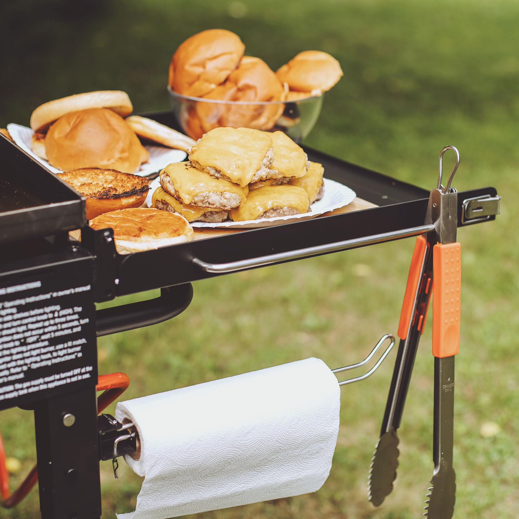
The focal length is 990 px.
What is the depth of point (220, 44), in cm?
127.1
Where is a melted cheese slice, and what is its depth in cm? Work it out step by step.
Position in the image: (197, 182)
Endpoints: (160, 173), (246, 194)
Apparent size = sqrt((246 - 160)^2 + (194 - 173)^2) = 89 px
Actual size ≈ 9.4 cm
Depth = focal length * actual size / apparent size = 990 * 9.4 / 89 = 104.6 cm
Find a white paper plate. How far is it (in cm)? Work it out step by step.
Position in the image: (318, 207)
Endpoints: (149, 205), (354, 197)
Apparent size = sqrt((354 - 149)^2 + (205 - 197)^2) = 205 px
Actual size ≈ 23.9 cm
Depth = focal length * actual size / apparent size = 990 * 23.9 / 205 = 115.4 cm
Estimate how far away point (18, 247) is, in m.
1.012
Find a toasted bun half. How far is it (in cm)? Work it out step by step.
Position in the image: (143, 228)
Endpoints: (89, 225), (192, 231)
Apparent size = sqrt((192 - 89)^2 + (231 - 225)^2) = 103 px
Actual size ≈ 10.5 cm
Depth = focal length * actual size / apparent size = 990 * 10.5 / 103 = 100.9 cm
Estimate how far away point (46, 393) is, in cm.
94.4
